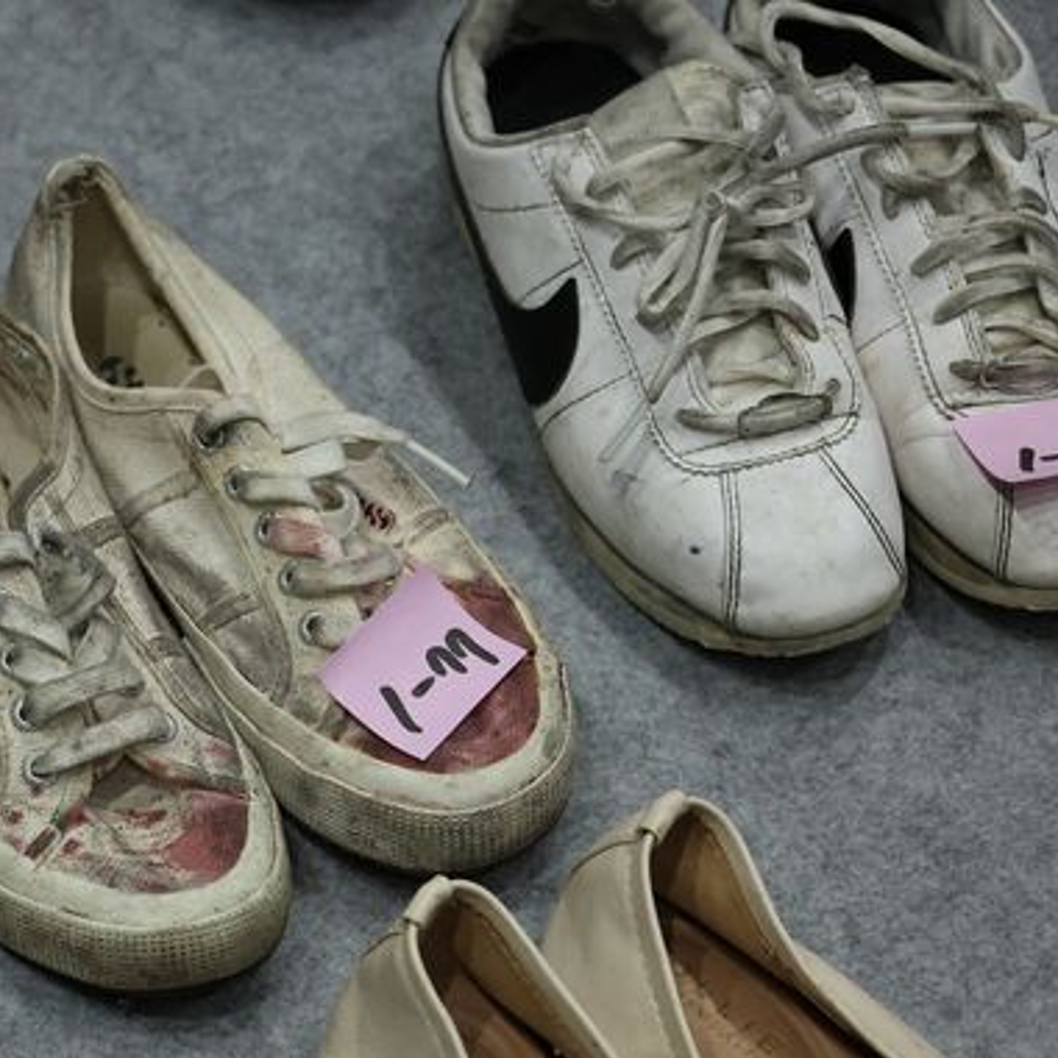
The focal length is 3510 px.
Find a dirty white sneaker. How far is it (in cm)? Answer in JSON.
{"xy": [285, 538], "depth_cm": 102.3}
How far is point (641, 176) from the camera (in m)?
1.073
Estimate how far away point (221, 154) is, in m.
1.196
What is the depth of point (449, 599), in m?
1.017
